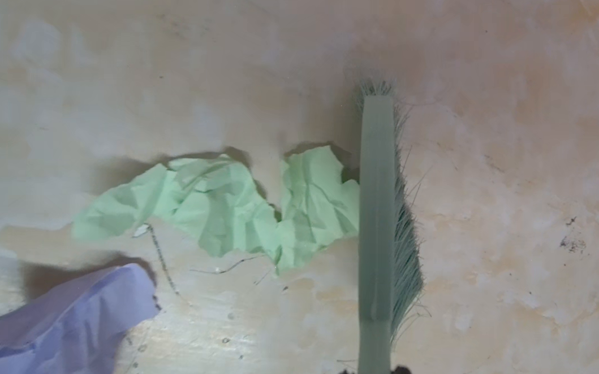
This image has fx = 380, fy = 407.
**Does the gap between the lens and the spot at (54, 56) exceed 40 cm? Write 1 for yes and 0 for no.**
0

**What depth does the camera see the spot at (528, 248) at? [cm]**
23.4 cm

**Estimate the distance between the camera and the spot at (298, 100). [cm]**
18.8 cm

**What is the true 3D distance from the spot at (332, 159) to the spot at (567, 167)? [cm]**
16.9 cm

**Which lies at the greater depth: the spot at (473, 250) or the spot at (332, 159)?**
the spot at (473, 250)

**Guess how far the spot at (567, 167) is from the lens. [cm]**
23.1 cm

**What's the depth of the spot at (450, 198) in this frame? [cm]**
21.5 cm

